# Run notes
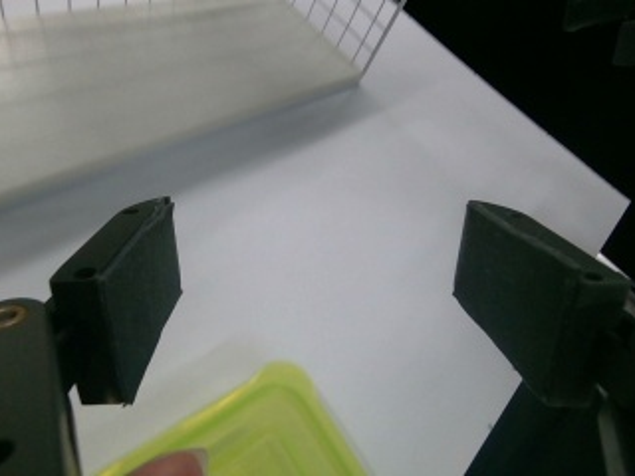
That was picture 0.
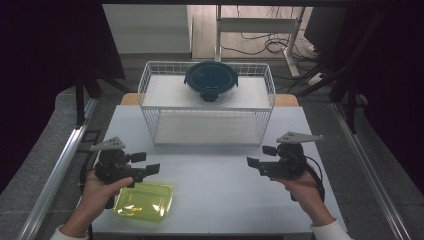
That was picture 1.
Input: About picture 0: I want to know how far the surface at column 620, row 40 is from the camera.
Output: 9.8 inches.
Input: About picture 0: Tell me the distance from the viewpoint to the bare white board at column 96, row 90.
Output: 12.1 inches.
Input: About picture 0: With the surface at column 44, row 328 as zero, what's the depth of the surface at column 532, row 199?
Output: 16.4 inches.
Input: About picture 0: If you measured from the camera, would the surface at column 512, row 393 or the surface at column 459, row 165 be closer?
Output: The surface at column 512, row 393.
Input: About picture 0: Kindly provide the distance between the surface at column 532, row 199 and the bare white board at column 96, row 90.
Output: 17.2 inches.
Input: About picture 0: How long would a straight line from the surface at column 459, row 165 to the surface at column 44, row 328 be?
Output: 17.8 inches.
